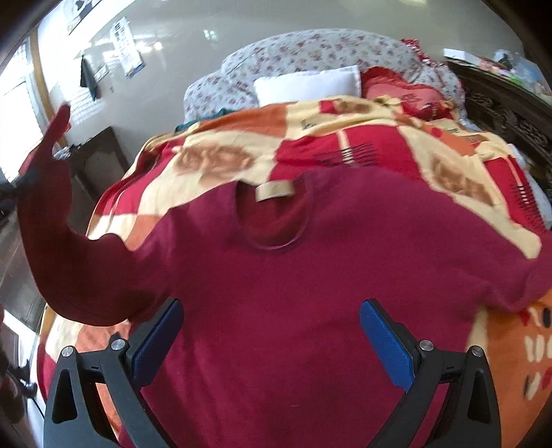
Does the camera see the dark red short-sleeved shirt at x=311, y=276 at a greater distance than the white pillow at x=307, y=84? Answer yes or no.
No
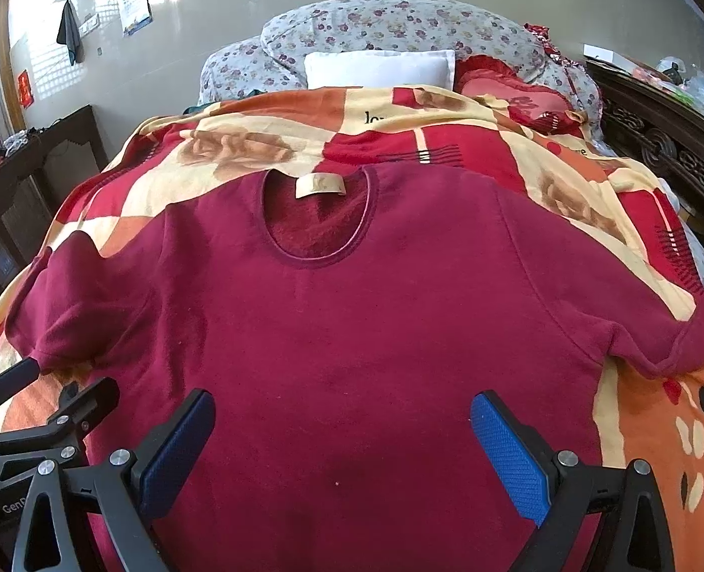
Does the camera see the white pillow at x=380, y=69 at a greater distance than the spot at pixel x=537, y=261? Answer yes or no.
Yes
